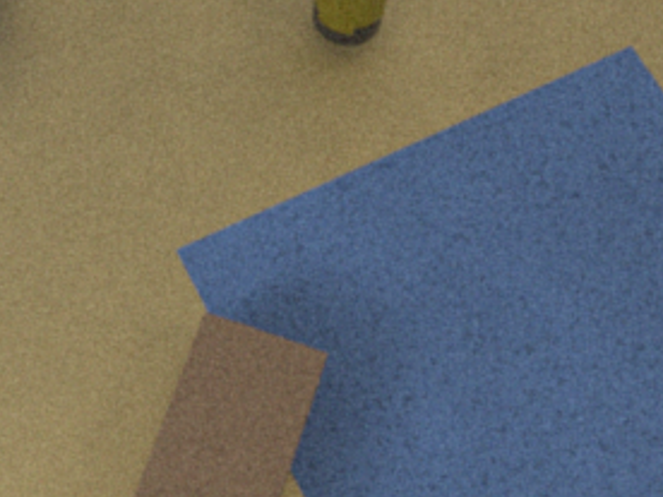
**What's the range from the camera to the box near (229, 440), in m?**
Roughly 0.763 meters from the viewpoint.

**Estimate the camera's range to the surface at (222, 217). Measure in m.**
0.854 meters.

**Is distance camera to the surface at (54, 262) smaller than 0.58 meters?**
No.

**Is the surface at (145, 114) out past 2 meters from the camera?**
No.

